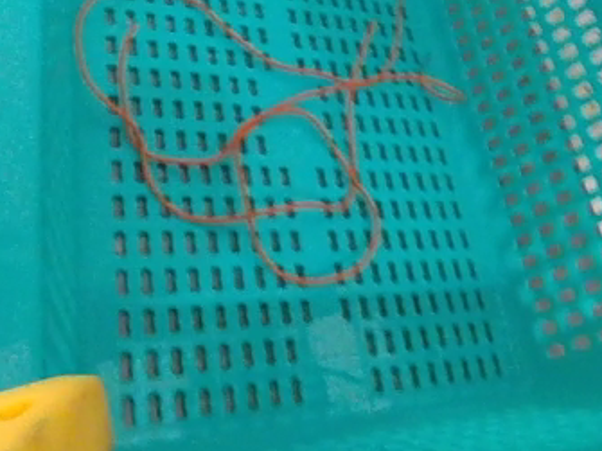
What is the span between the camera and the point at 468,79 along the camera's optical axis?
0.365m

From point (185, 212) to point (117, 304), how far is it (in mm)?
44

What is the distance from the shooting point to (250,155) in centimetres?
30.9

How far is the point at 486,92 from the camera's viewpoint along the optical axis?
35.6 centimetres

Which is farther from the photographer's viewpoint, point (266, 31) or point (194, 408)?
point (266, 31)

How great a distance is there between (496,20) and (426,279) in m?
0.141

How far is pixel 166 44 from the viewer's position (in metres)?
0.314

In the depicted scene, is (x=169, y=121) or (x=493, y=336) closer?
(x=169, y=121)

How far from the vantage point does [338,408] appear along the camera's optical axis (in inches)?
11.15

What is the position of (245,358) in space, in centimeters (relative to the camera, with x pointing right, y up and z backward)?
(-2.1, -5.0, -27.9)

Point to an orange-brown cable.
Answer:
[259, 132]

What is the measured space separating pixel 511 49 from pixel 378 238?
0.122m

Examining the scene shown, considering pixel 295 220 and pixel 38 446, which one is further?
pixel 295 220

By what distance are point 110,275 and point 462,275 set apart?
0.524 ft

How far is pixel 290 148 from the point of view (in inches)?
12.58

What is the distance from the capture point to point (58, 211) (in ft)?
0.713

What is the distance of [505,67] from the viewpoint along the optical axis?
0.346 m

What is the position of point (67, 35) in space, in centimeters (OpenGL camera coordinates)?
(-9.4, 7.7, -28.6)
